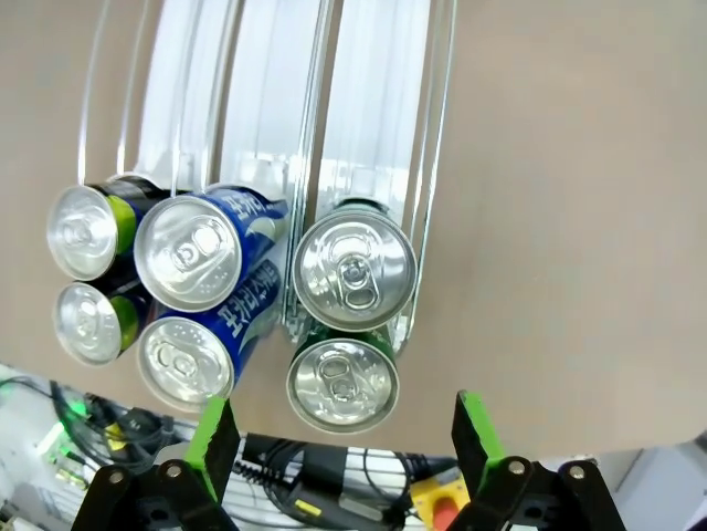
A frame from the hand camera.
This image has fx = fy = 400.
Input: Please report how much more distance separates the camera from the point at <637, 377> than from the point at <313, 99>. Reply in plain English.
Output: The point at <637, 377> sits deeper in the scene than the point at <313, 99>, by 2.6 in.
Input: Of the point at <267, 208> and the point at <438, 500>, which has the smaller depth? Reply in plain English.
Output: Of the point at <267, 208> and the point at <438, 500>, the camera is closer to the point at <267, 208>.
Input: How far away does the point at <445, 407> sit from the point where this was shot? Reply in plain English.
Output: From the viewpoint of this photo, the point at <445, 407> is 13.4 in away.
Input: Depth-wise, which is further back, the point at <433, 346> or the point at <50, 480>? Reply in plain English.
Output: In terms of distance to the camera, between the point at <433, 346> and the point at <50, 480> the larger belongs to the point at <50, 480>.
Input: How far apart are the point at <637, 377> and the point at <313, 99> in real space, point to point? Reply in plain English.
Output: The point at <637, 377> and the point at <313, 99> are 16.1 in apart.
